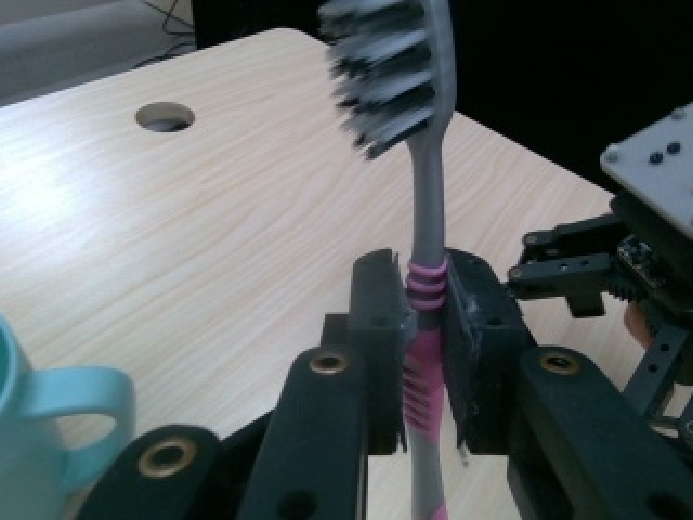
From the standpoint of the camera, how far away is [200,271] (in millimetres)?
322

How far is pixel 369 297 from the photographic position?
0.289 feet

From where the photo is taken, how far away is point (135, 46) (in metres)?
1.755

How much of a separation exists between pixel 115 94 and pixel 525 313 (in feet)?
1.334

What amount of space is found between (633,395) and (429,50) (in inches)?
6.74

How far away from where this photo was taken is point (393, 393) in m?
0.079

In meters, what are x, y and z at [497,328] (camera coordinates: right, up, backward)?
(0.024, -0.011, -0.075)

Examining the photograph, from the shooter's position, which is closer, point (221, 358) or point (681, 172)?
point (681, 172)

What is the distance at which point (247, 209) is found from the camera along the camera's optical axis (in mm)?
369

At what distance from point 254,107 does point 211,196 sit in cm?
13.8

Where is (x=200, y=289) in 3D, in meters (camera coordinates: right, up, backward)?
(-0.095, -0.019, -0.312)

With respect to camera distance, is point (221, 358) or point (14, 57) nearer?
point (221, 358)

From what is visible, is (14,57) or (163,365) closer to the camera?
(163,365)

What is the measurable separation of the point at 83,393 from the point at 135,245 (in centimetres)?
18.0

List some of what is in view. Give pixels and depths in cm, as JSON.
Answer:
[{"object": "toothbrush", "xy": [425, 196], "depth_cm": 9.2}]

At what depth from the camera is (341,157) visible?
434mm

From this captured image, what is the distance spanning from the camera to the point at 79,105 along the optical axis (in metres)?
0.424

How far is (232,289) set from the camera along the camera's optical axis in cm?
31.5
